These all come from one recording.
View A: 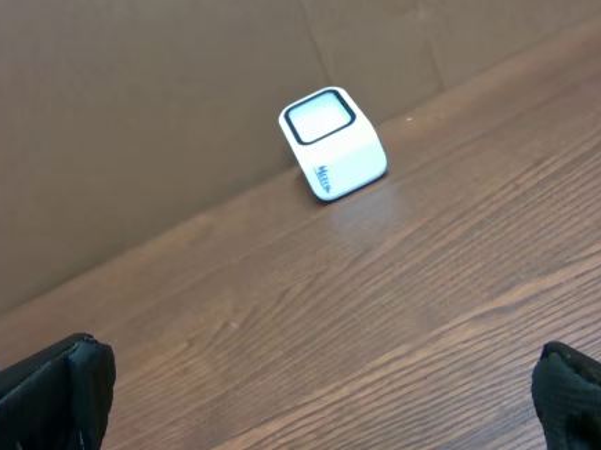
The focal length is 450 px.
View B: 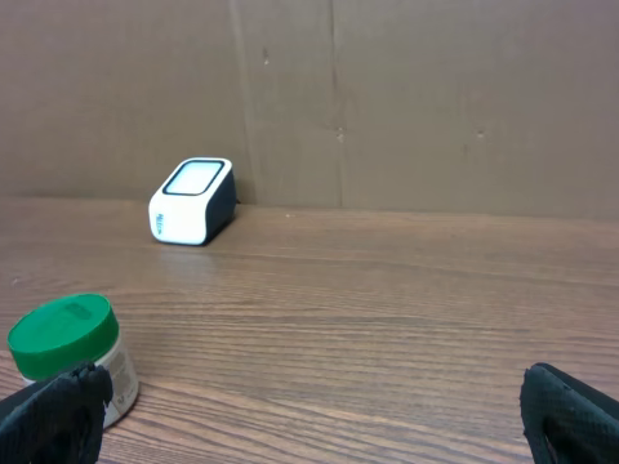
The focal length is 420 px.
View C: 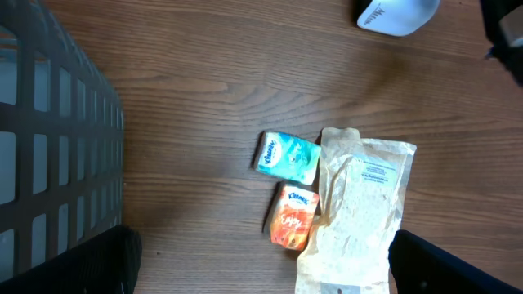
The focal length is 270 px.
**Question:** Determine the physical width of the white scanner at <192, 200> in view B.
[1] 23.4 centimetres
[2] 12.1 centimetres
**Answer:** [2]

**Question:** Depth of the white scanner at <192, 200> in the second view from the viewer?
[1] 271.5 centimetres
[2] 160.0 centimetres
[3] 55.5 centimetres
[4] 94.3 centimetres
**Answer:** [3]

